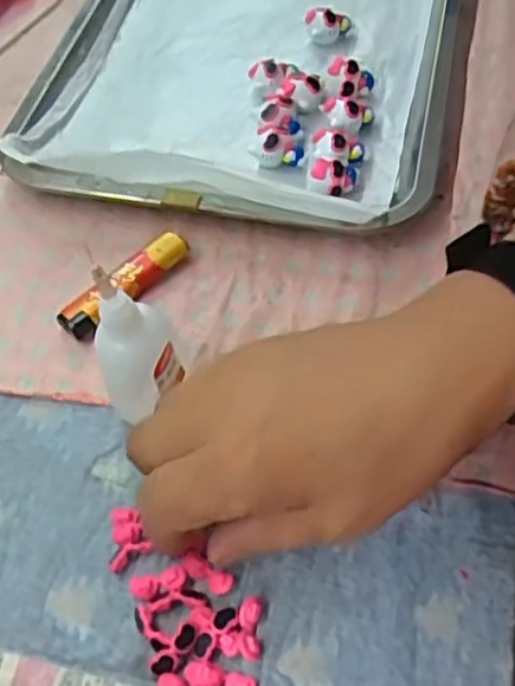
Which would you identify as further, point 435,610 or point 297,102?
point 297,102

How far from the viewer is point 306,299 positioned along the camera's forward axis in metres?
0.402

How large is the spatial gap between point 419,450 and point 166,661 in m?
0.135

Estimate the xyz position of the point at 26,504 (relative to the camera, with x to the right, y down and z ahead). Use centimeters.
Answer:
(-10.5, 7.4, 34.1)

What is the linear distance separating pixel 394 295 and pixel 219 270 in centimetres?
9.7

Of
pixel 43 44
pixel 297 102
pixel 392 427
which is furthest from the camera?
pixel 43 44

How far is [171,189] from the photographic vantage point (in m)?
0.425

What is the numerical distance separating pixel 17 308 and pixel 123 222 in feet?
0.257

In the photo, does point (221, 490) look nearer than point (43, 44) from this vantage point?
Yes

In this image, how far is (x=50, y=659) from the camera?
30.6 cm

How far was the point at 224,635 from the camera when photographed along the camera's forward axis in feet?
0.986

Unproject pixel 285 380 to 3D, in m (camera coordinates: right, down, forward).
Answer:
(0.010, 0.013, 0.253)

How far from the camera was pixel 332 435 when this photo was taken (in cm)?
24.7

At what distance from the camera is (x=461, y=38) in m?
0.482

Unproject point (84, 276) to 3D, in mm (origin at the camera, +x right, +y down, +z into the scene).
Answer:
(-97, -38, 415)

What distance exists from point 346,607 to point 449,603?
0.138 feet

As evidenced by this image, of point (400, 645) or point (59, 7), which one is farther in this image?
point (59, 7)

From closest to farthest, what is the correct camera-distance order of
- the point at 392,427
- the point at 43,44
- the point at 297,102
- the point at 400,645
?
the point at 392,427 < the point at 400,645 < the point at 297,102 < the point at 43,44

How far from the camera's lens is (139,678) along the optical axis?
0.299m

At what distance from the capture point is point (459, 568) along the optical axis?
31.7 cm

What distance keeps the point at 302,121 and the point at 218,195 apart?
0.287ft

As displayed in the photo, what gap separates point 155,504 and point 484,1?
426 millimetres

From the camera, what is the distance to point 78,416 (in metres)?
0.368
